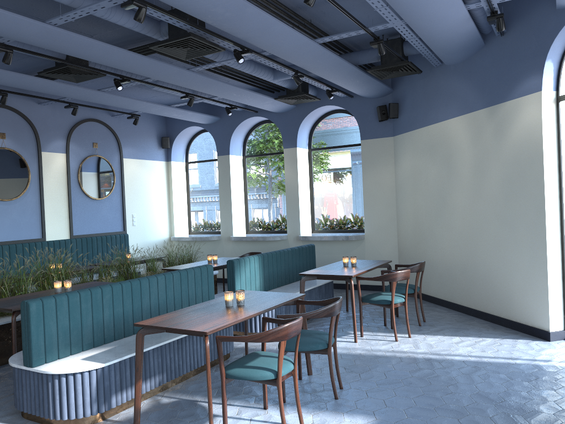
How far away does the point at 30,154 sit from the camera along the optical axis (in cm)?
820

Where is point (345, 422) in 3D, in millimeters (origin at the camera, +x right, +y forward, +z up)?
(451, 3522, -1515)

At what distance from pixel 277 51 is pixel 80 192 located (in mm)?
5159

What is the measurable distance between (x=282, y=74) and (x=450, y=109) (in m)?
2.60

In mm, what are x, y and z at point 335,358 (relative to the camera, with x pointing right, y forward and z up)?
(448, 4163, -1242)

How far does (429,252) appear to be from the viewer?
7481mm

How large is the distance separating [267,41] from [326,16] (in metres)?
1.15

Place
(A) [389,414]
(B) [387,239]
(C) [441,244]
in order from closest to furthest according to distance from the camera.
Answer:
(A) [389,414] < (C) [441,244] < (B) [387,239]

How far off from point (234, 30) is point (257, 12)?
0.39m

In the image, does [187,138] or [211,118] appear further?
[187,138]

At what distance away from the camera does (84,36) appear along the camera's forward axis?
5.22 m

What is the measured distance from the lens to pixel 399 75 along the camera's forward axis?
7.06 metres

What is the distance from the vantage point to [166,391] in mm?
4290

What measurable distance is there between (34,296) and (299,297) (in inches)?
109

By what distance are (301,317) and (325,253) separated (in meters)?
5.74

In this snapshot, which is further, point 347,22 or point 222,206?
point 222,206

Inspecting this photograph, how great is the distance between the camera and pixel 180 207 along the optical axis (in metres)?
11.2

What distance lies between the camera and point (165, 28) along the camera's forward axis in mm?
5545

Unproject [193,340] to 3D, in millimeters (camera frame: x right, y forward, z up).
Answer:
(-832, 4595, -1210)

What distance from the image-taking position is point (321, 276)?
590 cm

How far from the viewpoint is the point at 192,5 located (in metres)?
4.33

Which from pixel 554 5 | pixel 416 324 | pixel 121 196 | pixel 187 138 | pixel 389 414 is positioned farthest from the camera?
pixel 187 138

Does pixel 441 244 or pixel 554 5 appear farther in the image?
pixel 441 244
